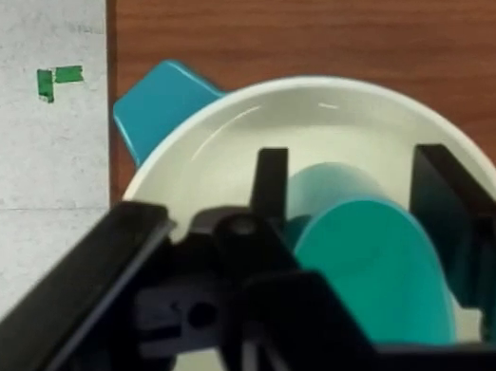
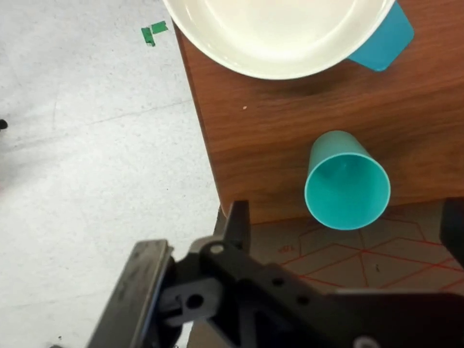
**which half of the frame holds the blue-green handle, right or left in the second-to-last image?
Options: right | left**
left

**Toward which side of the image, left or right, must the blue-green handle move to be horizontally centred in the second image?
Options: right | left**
left

